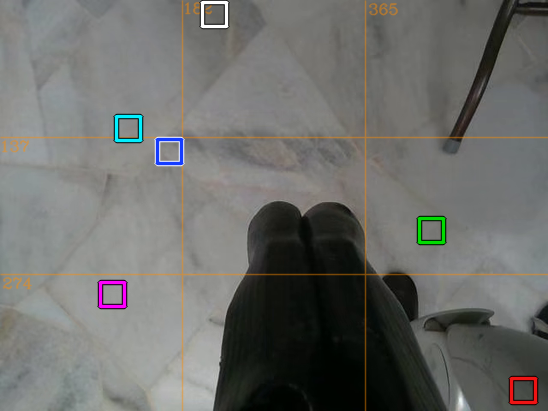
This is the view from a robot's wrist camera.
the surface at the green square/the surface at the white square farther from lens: the surface at the white square
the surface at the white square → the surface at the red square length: 77.5 centimeters
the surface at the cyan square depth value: 72.8 centimeters
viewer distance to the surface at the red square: 20.7 centimeters
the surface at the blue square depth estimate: 70.6 centimeters
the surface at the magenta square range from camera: 69.3 centimeters
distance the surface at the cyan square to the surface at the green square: 62.4 centimeters
